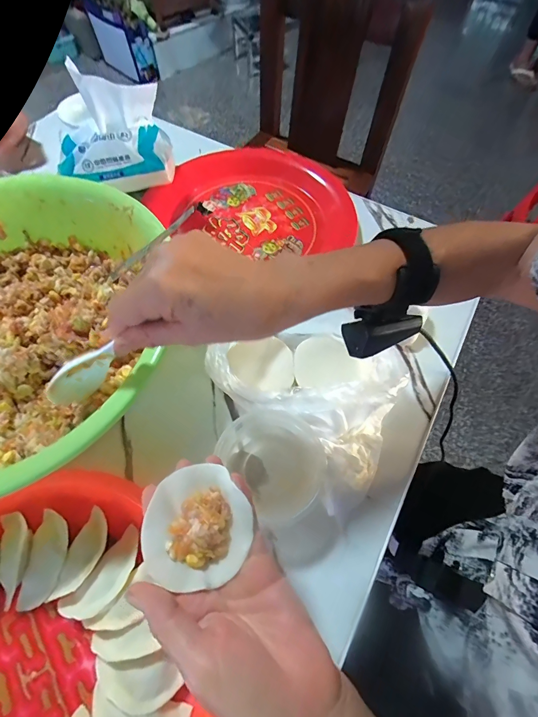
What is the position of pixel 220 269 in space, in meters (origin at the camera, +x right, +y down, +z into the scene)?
(-0.031, -0.056, 0.210)

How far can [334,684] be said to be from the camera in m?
0.184

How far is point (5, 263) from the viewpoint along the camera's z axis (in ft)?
1.289

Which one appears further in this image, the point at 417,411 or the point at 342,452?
the point at 417,411

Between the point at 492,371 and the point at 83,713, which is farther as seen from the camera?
the point at 492,371

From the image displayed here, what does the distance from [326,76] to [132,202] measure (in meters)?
0.701

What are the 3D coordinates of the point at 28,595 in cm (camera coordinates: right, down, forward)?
(-20.0, 19.7, 27.9)

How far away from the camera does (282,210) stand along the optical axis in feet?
1.652

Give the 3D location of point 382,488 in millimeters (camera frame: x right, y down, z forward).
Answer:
(115, 132, 340)

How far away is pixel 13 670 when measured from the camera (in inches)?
10.39

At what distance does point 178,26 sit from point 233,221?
179.3cm

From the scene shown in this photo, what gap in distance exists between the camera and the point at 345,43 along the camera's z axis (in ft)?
2.334

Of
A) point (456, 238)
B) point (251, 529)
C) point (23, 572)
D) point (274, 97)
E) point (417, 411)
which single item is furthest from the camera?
point (274, 97)

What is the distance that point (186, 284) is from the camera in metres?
0.201

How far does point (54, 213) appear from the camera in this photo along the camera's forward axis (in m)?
0.389

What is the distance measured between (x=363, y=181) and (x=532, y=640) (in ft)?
3.438

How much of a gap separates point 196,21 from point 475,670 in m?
2.380

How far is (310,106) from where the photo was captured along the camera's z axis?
846mm

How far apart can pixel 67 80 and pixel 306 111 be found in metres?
1.560

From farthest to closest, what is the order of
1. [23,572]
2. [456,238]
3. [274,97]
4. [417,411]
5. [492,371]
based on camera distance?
[492,371] → [274,97] → [417,411] → [23,572] → [456,238]

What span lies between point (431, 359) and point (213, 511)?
30.4 centimetres

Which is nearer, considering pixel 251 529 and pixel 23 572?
pixel 251 529

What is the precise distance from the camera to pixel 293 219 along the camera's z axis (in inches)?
19.57
